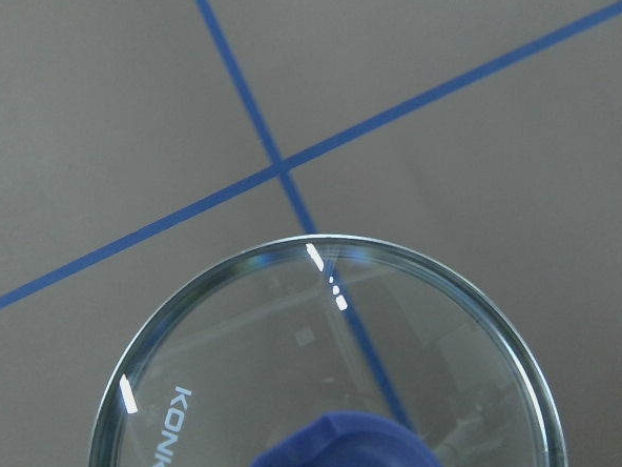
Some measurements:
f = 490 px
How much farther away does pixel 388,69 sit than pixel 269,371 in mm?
62

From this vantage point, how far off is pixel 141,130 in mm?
415

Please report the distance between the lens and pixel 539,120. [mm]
378

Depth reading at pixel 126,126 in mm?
416

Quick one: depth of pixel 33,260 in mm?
415

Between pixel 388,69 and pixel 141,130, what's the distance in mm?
213

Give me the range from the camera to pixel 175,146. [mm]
410

